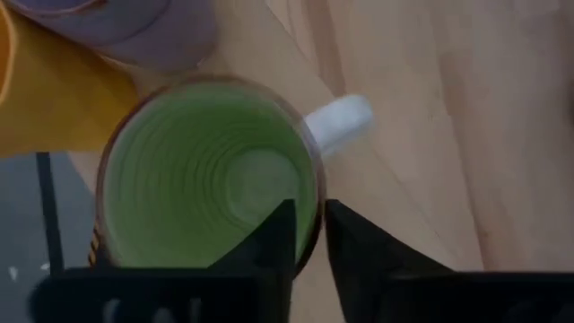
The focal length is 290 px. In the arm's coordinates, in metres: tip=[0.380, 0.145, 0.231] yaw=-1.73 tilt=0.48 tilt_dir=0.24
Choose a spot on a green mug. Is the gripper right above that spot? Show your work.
Green mug: at (213, 152)
Where the gripper would land: (338, 199)
Gap right in the image ~ -0.051 m
Gap up in the image ~ 0.027 m
Image right, in the arm's axes = (cos(yaw), sin(yaw)) = (cos(-1.73), sin(-1.73)) = (-0.159, -0.987)
Image up, in the arm's axes = (-sin(yaw), cos(yaw)) = (0.987, -0.159)
Move = gap right * image right + gap up * image up = -0.051 * (-0.159, -0.987) + 0.027 * (0.987, -0.159) = (0.035, 0.046) m
Target = tip + move = (0.380, 0.145) + (0.035, 0.046) = (0.415, 0.191) m
Distance to move = sqrt(0.035**2 + 0.046**2) = 0.058 m
Lined up (within 0.02 m)? 0.058 >= 0.02, so no
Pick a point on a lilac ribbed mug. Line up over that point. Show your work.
Lilac ribbed mug: at (154, 34)
Where the gripper would land: (338, 199)
Gap right in the image ~ -0.085 m
Gap up in the image ~ 0.091 m
Image right, in the arm's axes = (cos(yaw), sin(yaw)) = (cos(-1.73), sin(-1.73)) = (-0.159, -0.987)
Image up, in the arm's axes = (-sin(yaw), cos(yaw)) = (0.987, -0.159)
Move = gap right * image right + gap up * image up = -0.085 * (-0.159, -0.987) + 0.091 * (0.987, -0.159) = (0.103, 0.069) m
Target = tip + move = (0.380, 0.145) + (0.103, 0.069) = (0.483, 0.214) m
Distance to move = sqrt(0.103**2 + 0.069**2) = 0.124 m
Lined up before moving (within 0.02 m)? 0.124 >= 0.02, so no
